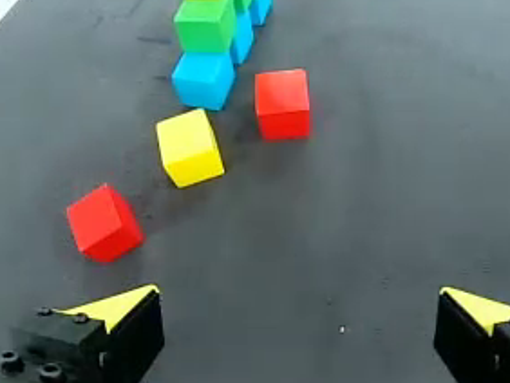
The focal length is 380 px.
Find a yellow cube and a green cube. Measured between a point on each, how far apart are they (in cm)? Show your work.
Yellow cube: at (190, 154), depth ≈ 20.4 cm
Green cube: at (205, 20), depth ≈ 21.3 cm
Gap across the image ≈ 8.0 cm
Depth gap = 21.3 − 20.4 = 0.9 cm
Straight-line distance = √(gap across the image² + depth gap²) = √(8.0² + 0.9²) = 8.1 cm
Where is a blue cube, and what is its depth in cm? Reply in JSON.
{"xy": [201, 78], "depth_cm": 22.8}
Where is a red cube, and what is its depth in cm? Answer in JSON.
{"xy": [102, 219], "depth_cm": 18.7}
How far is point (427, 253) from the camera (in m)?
0.198
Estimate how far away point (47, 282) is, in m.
0.197
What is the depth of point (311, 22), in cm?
28.9
